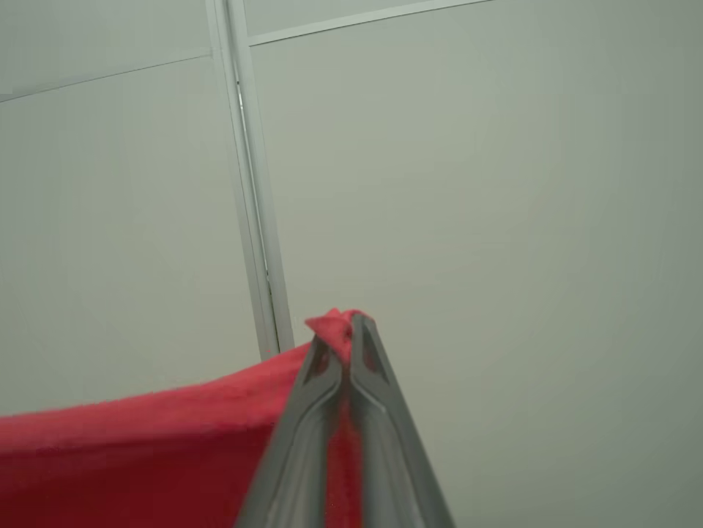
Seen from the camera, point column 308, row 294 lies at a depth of 69.9 centimetres.
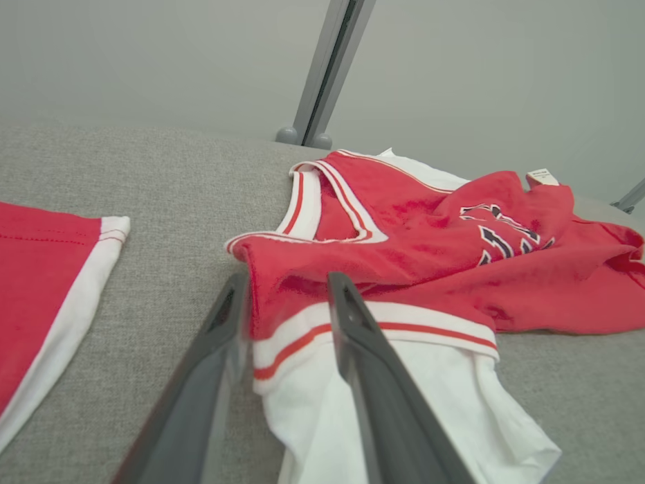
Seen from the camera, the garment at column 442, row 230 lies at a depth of 22.2 centimetres.
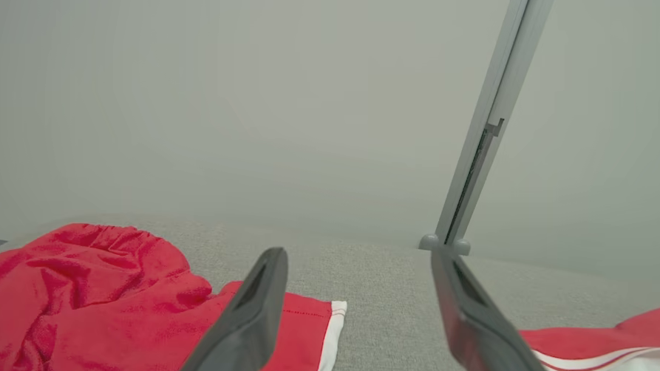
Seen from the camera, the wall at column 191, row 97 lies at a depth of 67.9 centimetres.
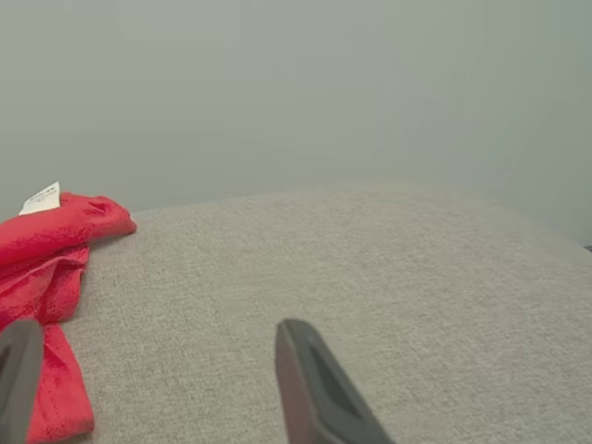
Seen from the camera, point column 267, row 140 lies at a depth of 72.1 centimetres.
